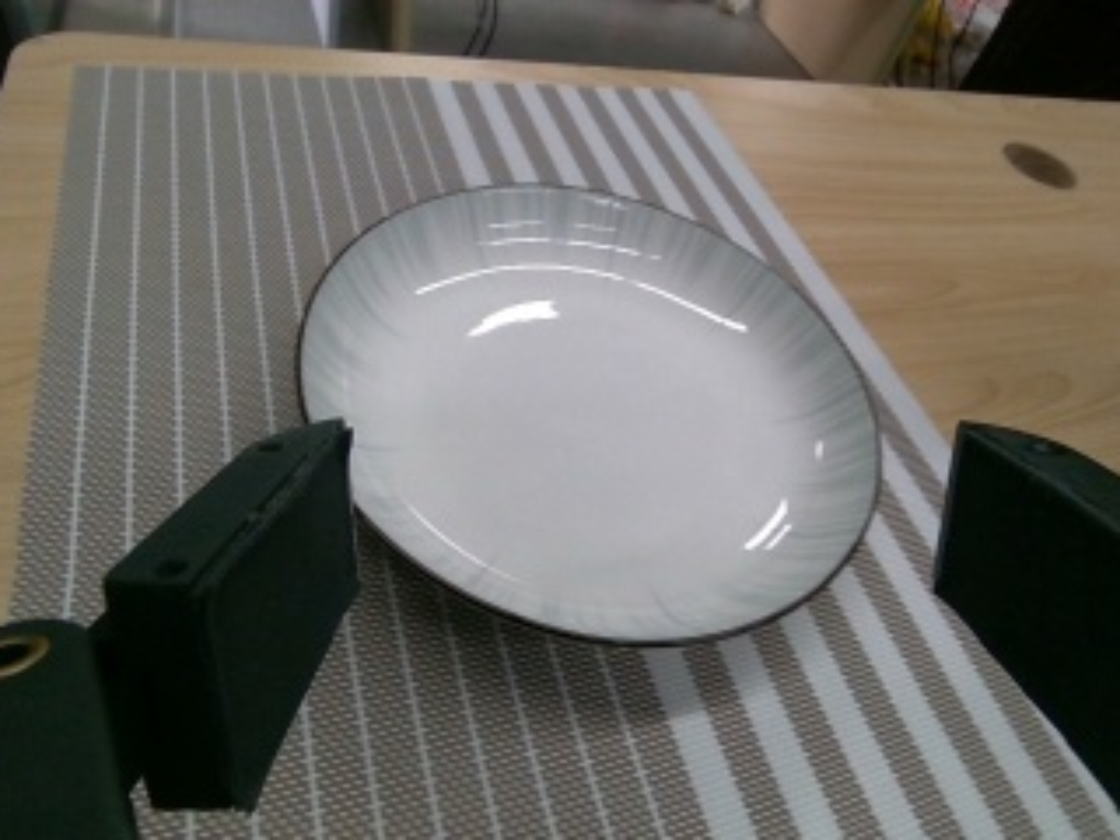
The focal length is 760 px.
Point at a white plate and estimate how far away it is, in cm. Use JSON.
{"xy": [593, 386], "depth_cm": 26.7}
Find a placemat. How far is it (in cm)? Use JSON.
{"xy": [834, 726], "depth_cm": 20.8}
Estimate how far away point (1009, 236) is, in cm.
40.5
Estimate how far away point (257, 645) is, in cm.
7.1
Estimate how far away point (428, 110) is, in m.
0.354
